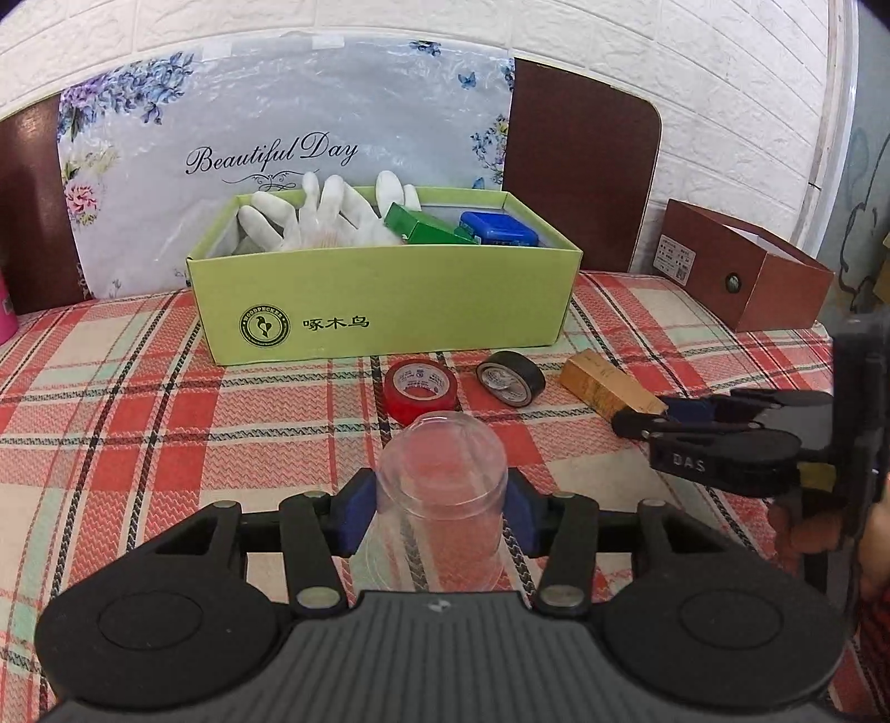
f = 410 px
**Question:** To keep the part of the brown box at x=746, y=273 in view, which half of the photo should you cover, the left or right?
**Answer:** Left.

**Question:** Scanning sideways across the image, starting from which edge, right or left, would the floral bag at x=284, y=150 turn up sooner?
**Answer:** Left.

